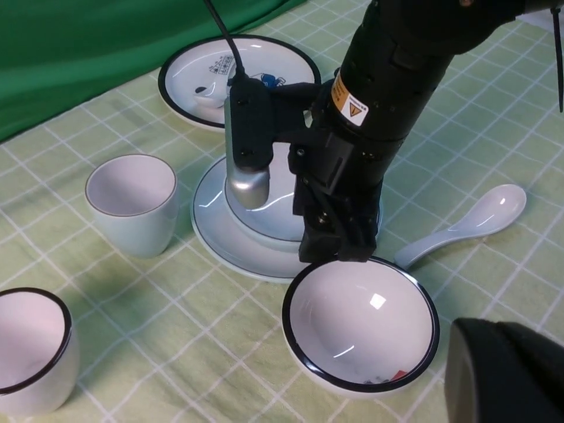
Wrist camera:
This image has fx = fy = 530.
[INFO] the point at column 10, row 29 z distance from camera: 536 mm
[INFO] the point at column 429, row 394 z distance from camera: 398 mm
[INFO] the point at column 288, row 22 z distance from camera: 755 mm
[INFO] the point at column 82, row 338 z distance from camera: 422 mm
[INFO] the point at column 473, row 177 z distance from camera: 556 mm
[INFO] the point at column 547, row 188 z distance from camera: 549 mm
